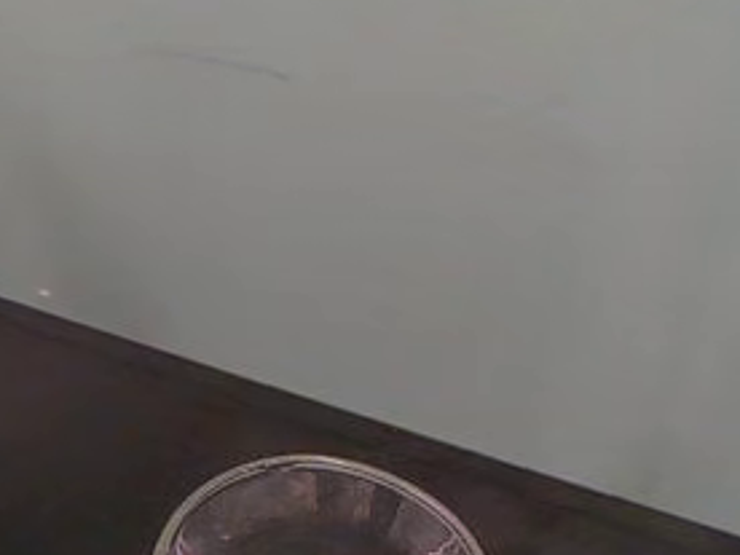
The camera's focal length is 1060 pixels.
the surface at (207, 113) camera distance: 32.3 inches
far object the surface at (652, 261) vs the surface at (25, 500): the surface at (652, 261)
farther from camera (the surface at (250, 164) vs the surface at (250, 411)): the surface at (250, 164)
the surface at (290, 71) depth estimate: 30.5 inches
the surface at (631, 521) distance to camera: 15.2 inches
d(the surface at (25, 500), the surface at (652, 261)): 20.4 inches
